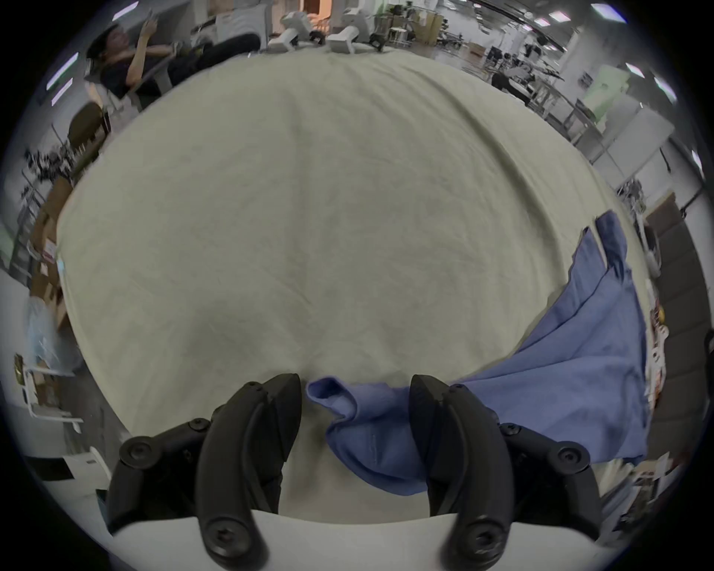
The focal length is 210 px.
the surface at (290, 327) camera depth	11.1 centimeters
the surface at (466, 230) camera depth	14.3 centimeters
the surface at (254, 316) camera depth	11.1 centimeters
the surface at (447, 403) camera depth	7.3 centimeters
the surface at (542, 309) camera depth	12.9 centimeters
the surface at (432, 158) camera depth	16.9 centimeters
